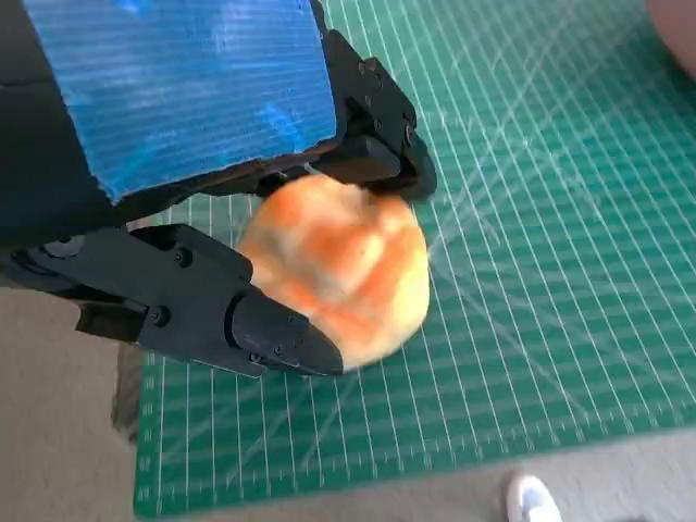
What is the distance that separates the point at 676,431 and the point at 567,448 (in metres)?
0.043

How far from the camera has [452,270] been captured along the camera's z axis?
18.8cm

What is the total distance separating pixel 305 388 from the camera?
166 mm

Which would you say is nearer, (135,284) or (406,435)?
(135,284)

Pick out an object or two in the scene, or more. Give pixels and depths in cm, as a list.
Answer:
- bun [348,261]: 14.4 cm

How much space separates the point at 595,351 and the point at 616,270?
0.135 ft

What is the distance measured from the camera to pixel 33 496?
0.151m

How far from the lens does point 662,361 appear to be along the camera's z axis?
16.8 cm

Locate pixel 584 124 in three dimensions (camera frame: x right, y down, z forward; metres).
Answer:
(0.128, -0.075, 0.227)

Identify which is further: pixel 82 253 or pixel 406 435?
pixel 406 435

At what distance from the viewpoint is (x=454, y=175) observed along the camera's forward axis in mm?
212

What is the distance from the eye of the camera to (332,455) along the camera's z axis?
0.155 meters

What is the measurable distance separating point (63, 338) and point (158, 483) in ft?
0.245

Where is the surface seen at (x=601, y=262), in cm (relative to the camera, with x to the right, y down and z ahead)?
(11.4, 0.0, 18.9)

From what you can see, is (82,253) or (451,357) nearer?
(82,253)

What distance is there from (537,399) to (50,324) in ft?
0.664

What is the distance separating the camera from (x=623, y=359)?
0.169m

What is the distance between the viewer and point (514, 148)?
0.720ft
